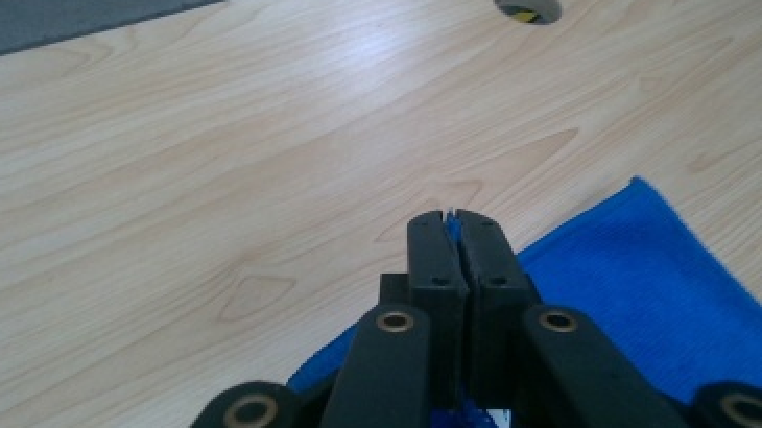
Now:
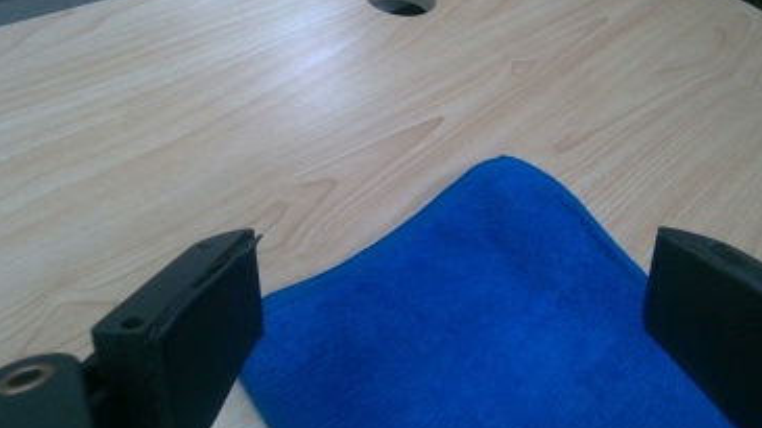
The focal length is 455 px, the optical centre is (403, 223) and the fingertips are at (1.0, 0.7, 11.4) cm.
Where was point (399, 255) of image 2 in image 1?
[556, 256]
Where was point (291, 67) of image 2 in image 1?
[432, 68]
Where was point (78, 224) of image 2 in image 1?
[255, 203]
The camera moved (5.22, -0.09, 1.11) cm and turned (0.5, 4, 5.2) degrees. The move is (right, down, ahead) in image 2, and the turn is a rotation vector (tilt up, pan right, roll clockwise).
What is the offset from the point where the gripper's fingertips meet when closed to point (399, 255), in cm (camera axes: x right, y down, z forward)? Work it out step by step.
Match in image 1: (556, 256)
Lens distortion: small
With the camera's turn undone = (556, 256) rotated by (-0.5, -4, -5.2) degrees = (524, 247)
Disparity in x = 524 - 399 = 125 px
Pixels from centre = 524 - 403 = 121 px
Depth = (focal length · move right - pixels from centre · move ahead) / disparity = (455 · 5.22 - 121 · 1.11) / 125 = (2375.1 - 134.31) / 125 = 2240.79 / 125 = 17.9 cm
Right of the camera = (x - centre x) · depth / focal length = (399 - 403) · 17.9 / 455 = -0.2 cm
Down from the camera = (y - centre y) · depth / focal length = (255 - 223) · 17.9 / 455 = 1.3 cm
From the fingertips = (right, down, depth) - fingertips = (-0.2, 1.3, 17.9) - (1.0, 0.7, 11.4) = (-1.2, 0.6, 6.5) cm
Between the fingers? no
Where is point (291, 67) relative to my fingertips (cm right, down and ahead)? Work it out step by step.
Match in image 1: (432, 68)
Lens distortion: small
With the camera's turn undone = (432, 68) rotated by (-0.5, -4, -5.2) degrees = (386, 72)
Disparity in x = 386 - 291 = 95 px
Pixels from centre = 386 - 403 = -17 px
Depth = (focal length · move right - pixels from centre · move ahead) / disparity = (455 · 5.22 - (-17) · 1.11) / 95 = (2375.1 - (-18.87)) / 95 = 2393.97 / 95 = 25.2 cm
Right of the camera = (x - centre x) · depth / focal length = (291 - 403) · 25.2 / 455 = -6.2 cm
Down from the camera = (y - centre y) · depth / focal length = (67 - 223) · 25.2 / 455 = -8.6 cm
From the fingertips = (right, down, depth) - fingertips = (-6.2, -8.6, 25.2) - (1.0, 0.7, 11.4) = (-7.2, -9.3, 13.8) cm
Between the fingers? no
